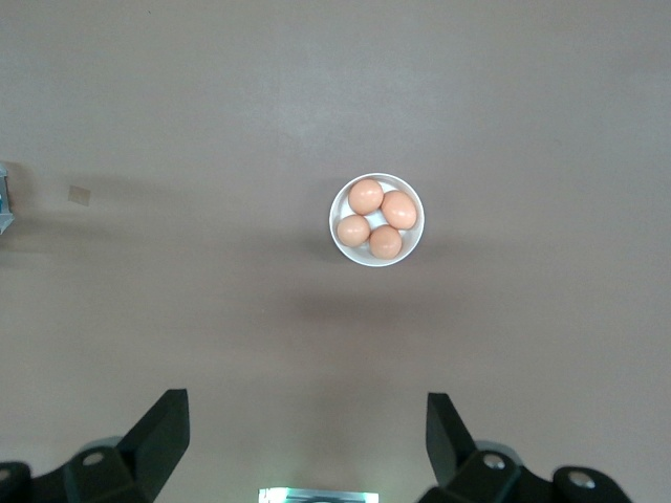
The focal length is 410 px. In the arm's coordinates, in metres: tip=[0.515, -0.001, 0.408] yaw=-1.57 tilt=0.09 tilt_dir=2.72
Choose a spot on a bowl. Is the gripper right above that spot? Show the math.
Bowl: pixel (390, 182)
Where the gripper would land: (337, 242)
Offset right in the picture: about 0.070 m
Offset up in the picture: about 0.075 m
Picture right, in the arm's axes = (cos(yaw), sin(yaw)) = (cos(-1.57), sin(-1.57)) = (0.001, -1.000)
Picture up, in the arm's axes = (-sin(yaw), cos(yaw)) = (1.000, 0.001)
Move = offset right * picture right + offset up * picture up = 0.070 * (0.001, -1.000) + 0.075 * (1.000, 0.001) = (0.075, -0.070) m
Target = tip + move = (0.515, -0.001) + (0.075, -0.070) = (0.590, -0.071) m
Length of the move = sqrt(0.075^2 + (-0.070)^2) = 0.103 m
Lined up (within 0.02 m)? 0.103 >= 0.02, so no
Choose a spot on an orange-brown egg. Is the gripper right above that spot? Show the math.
Orange-brown egg: pixel (385, 238)
Where the gripper would land: (337, 242)
Offset right in the picture: about 0.061 m
Offset up in the picture: about 0.006 m
Picture right, in the arm's axes = (cos(yaw), sin(yaw)) = (cos(-1.57), sin(-1.57)) = (0.001, -1.000)
Picture up, in the arm's axes = (-sin(yaw), cos(yaw)) = (1.000, 0.001)
Move = offset right * picture right + offset up * picture up = 0.061 * (0.001, -1.000) + 0.006 * (1.000, 0.001) = (0.006, -0.061) m
Target = tip + move = (0.515, -0.001) + (0.006, -0.061) = (0.521, -0.062) m
Length of the move = sqrt(0.006^2 + (-0.061)^2) = 0.061 m
Lined up (within 0.02 m)? 0.061 >= 0.02, so no
